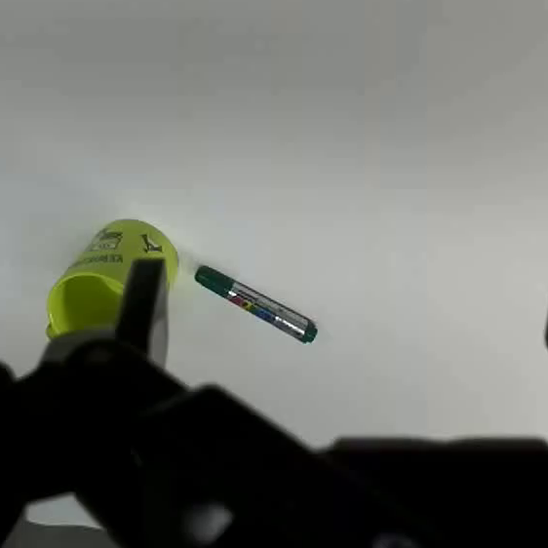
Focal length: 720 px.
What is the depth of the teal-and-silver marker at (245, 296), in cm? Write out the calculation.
Physical size ≈ 12.2 cm
Opposite edges: (196, 270), (315, 335)
Apparent size = √((315 - 196)² + (335 - 270)²) = 136 px
Depth = focal length × physical size / apparent size = 720 × 12.2 / 136 = 64.6 cm
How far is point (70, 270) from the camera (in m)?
0.57
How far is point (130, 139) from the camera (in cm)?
60.8
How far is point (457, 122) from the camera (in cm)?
53.9
